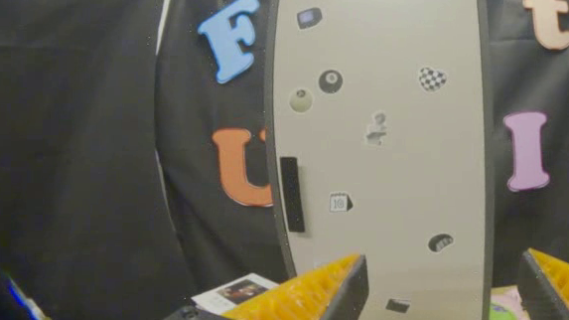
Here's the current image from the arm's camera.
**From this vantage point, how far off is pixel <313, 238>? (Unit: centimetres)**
60.2 cm

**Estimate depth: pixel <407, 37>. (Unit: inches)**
19.2 in

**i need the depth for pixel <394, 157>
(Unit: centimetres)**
52.6 cm

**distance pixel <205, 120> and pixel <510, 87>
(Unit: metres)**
1.112 m

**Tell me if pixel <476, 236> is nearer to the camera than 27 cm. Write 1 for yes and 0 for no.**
0

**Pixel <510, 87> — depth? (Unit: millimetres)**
822 mm

